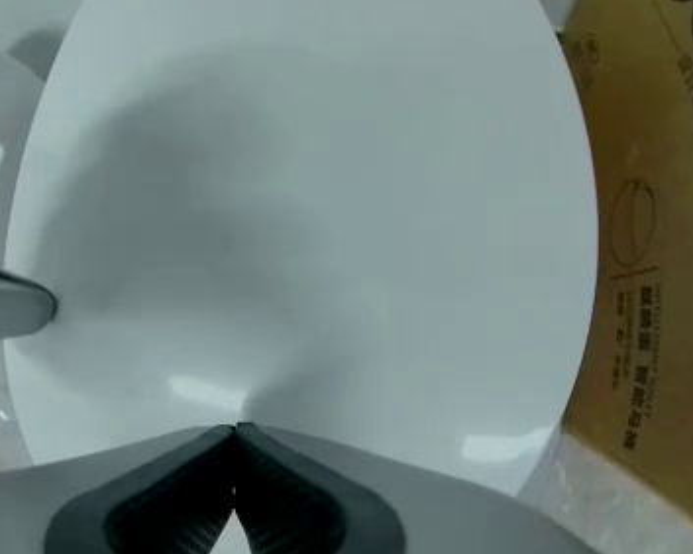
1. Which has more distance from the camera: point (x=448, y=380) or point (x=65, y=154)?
Point (x=65, y=154)
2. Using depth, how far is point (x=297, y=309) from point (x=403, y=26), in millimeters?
163 mm
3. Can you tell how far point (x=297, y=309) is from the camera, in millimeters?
137 mm
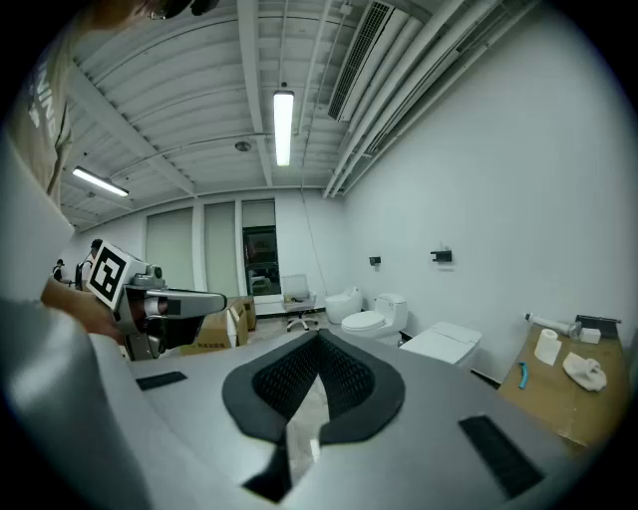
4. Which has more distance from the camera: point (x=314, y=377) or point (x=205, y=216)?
Point (x=205, y=216)
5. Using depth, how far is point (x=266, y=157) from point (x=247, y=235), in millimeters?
1612 mm
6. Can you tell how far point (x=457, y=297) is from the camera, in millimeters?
1020 mm
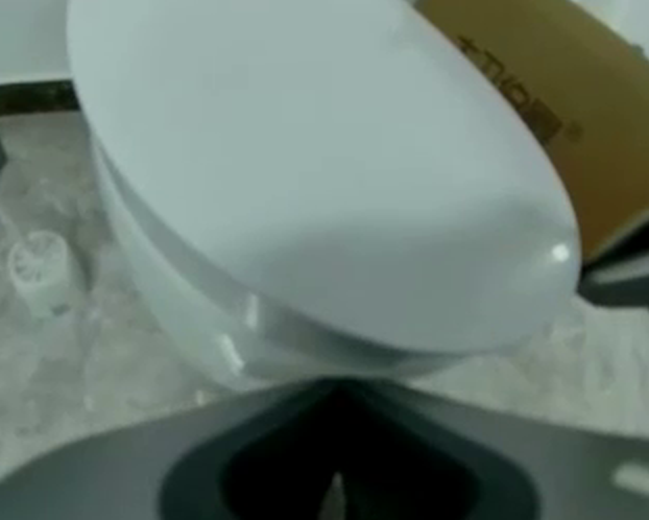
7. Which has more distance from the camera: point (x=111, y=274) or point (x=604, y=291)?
Point (x=111, y=274)
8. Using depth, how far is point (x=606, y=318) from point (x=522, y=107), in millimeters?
1078 mm
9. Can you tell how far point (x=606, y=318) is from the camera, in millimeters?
1031 mm
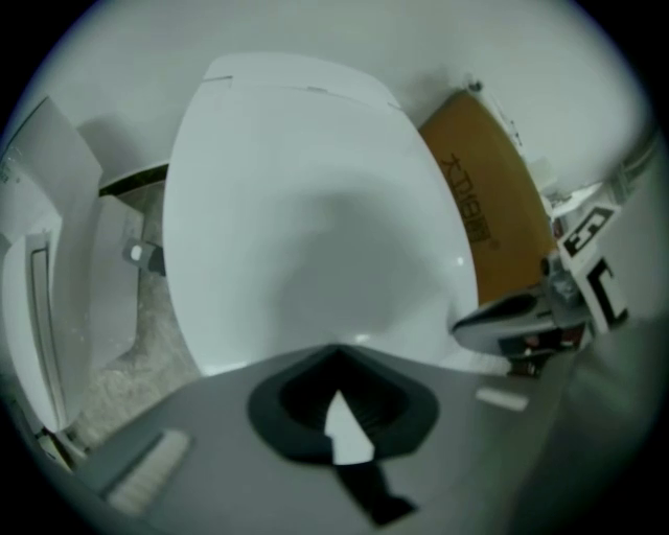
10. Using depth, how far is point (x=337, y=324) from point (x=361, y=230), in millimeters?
87 mm
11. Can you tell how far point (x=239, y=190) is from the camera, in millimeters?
118 mm
